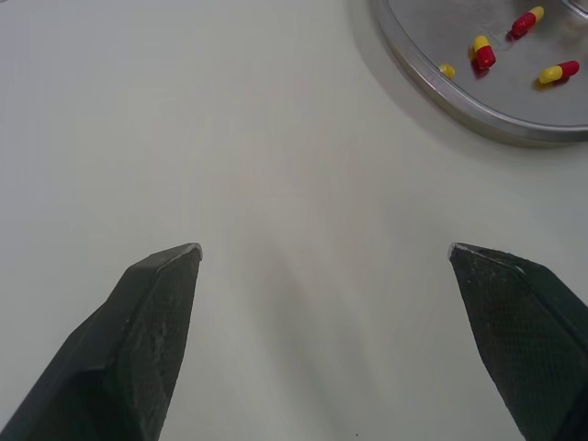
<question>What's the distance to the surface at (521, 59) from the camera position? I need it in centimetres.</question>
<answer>20.2 centimetres</answer>
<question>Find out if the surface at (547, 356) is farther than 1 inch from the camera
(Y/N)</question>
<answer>Y</answer>
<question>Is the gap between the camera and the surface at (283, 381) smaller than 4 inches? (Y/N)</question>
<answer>N</answer>
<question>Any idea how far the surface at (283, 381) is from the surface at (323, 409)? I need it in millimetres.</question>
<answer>21 millimetres</answer>
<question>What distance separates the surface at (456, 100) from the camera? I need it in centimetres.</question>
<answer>16.7 centimetres</answer>
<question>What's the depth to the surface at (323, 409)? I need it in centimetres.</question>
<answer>15.4 centimetres</answer>
